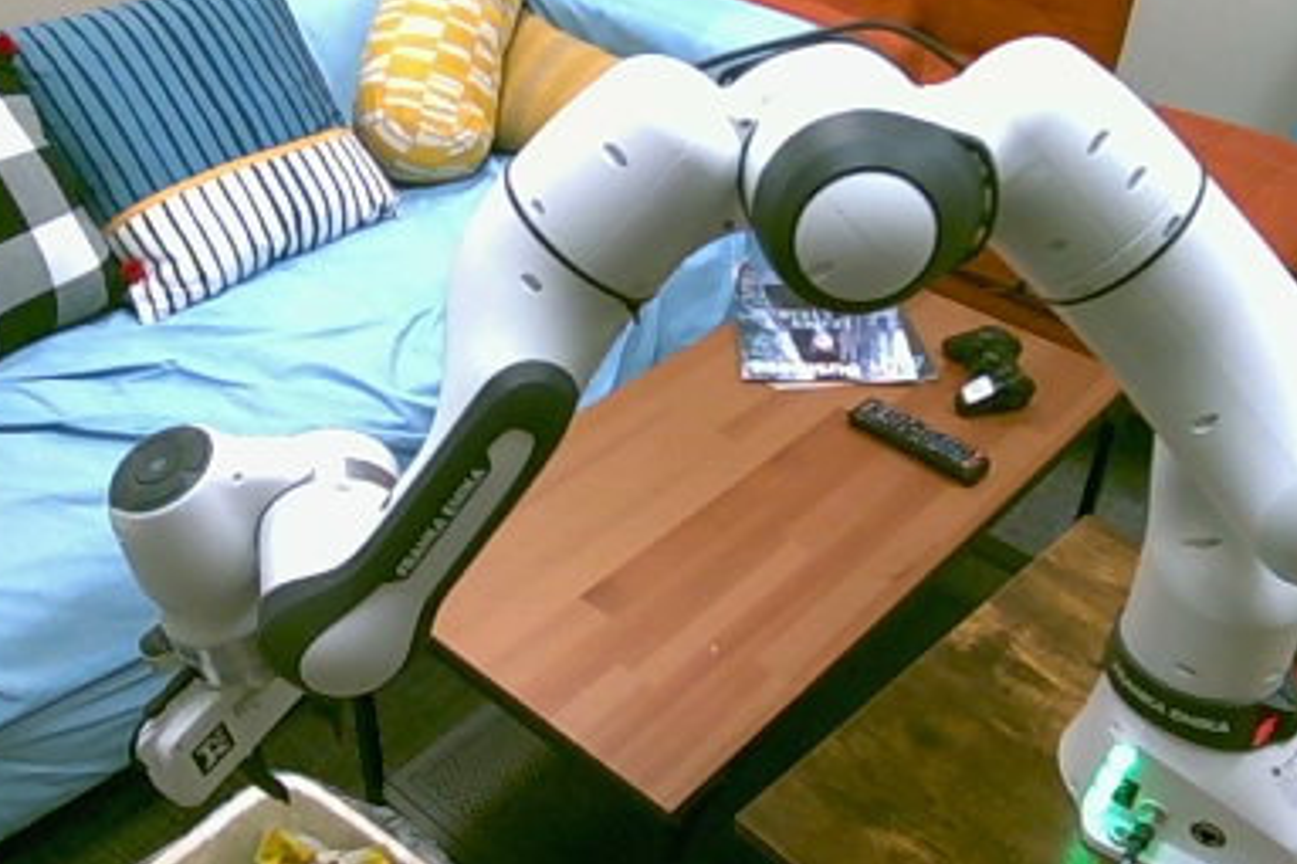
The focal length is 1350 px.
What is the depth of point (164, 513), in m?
0.796
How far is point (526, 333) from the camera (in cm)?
73.9
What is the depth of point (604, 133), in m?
0.713
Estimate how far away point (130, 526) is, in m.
0.806
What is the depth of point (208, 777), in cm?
92.5
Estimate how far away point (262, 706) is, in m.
0.950
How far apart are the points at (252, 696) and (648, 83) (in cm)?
51.4
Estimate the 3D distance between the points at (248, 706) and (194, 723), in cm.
4.9
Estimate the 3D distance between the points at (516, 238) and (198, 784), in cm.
45.4
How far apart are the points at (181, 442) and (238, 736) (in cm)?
23.8
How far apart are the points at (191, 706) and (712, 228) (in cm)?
47.2
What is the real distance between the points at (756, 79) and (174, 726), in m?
0.556
